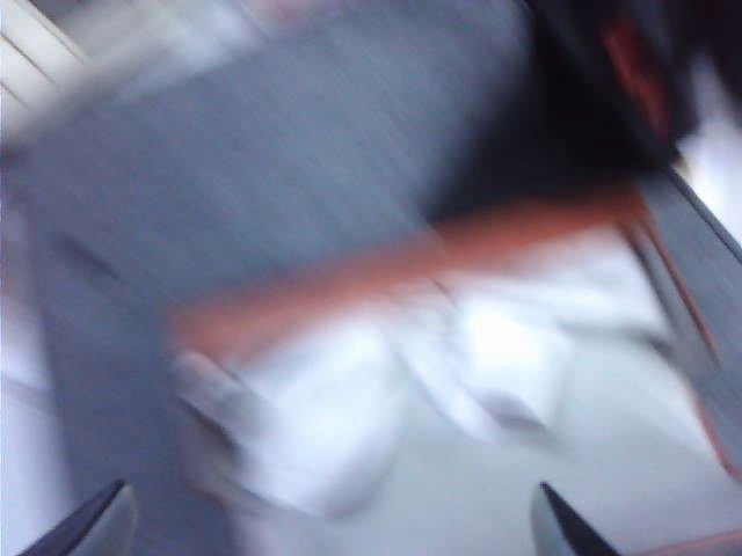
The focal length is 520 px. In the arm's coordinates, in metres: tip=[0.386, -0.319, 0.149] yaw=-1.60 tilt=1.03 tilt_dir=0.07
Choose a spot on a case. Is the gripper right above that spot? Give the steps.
Case: at (349, 279)
Where the gripper would land: (392, 532)
Error right in the picture: about -0.009 m
Error up in the picture: about 0.072 m
Picture right, in the arm's axes = (cos(yaw), sin(yaw)) = (cos(-1.60), sin(-1.60)) = (-0.029, -1.000)
Picture up, in the arm's axes = (-sin(yaw), cos(yaw)) = (1.000, -0.029)
Move = error right * picture right + error up * picture up = -0.009 * (-0.029, -1.000) + 0.072 * (1.000, -0.029) = (0.072, 0.007) m
Goal = tip + move = (0.386, -0.319) + (0.072, 0.007) = (0.458, -0.312) m
Distance to move = sqrt(0.072^2 + 0.007^2) = 0.072 m
Lined up (within 0.02 m)? 0.072 >= 0.02, so no
